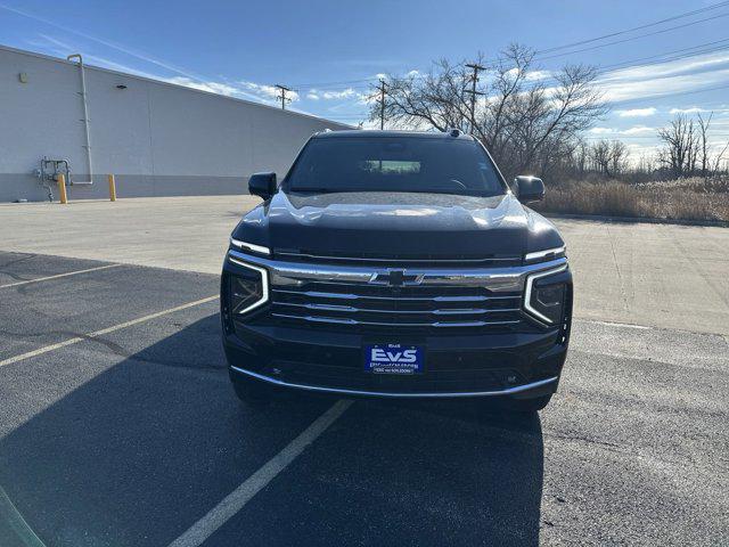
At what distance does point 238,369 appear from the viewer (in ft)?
9.46

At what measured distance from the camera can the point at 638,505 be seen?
2574 millimetres

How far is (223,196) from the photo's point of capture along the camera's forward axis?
3438cm

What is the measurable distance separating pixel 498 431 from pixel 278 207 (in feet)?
6.40

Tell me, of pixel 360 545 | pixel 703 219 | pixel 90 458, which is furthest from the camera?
pixel 703 219

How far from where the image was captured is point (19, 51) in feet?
74.1

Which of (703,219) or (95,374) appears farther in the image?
(703,219)

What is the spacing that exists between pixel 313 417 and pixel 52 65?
26946mm

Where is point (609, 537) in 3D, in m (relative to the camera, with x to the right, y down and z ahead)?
(1.10, 1.18, 2.34)

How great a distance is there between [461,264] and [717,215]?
60.5 ft

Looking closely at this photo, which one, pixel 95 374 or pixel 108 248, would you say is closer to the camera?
pixel 95 374

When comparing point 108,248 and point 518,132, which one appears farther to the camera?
point 518,132

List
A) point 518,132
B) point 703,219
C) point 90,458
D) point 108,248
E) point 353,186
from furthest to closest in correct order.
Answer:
point 518,132 → point 703,219 → point 108,248 → point 353,186 → point 90,458

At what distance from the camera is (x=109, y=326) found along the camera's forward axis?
17.3ft

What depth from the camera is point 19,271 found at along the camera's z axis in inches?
311

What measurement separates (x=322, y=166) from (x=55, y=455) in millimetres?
2684

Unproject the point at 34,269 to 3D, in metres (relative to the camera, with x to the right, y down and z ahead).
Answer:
(-5.08, -0.06, 8.04)

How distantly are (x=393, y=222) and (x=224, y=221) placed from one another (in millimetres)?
14250

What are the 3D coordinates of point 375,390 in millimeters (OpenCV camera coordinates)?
(55, 595, 2658)

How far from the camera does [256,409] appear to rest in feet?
11.4

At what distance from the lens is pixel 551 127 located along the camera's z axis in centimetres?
3291

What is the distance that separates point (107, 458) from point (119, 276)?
531 cm

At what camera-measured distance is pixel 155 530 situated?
91.6 inches
